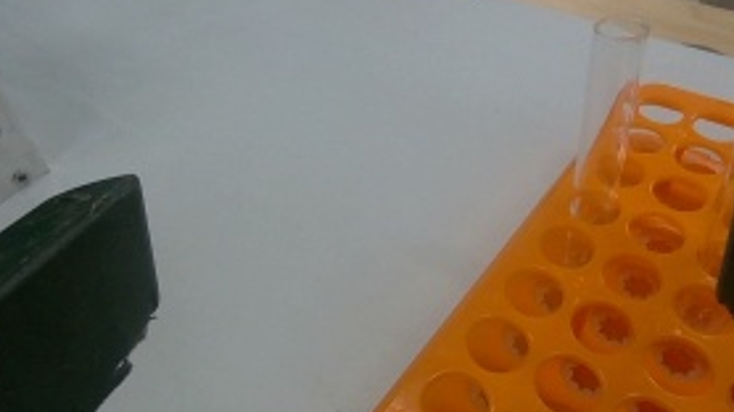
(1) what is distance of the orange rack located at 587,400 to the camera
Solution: Its depth is about 15.8 cm.
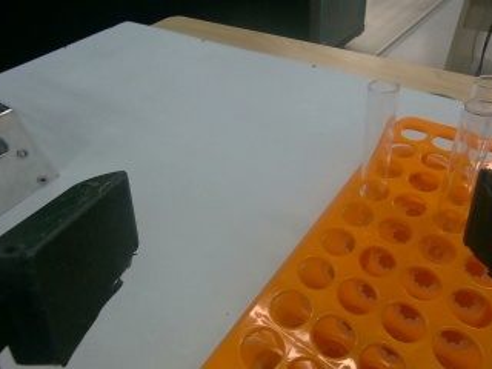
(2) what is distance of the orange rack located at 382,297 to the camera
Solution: Its depth is about 15.6 cm.
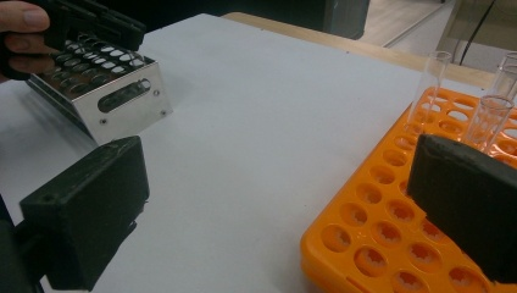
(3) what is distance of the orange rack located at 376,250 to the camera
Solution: Its depth is about 15.9 cm.
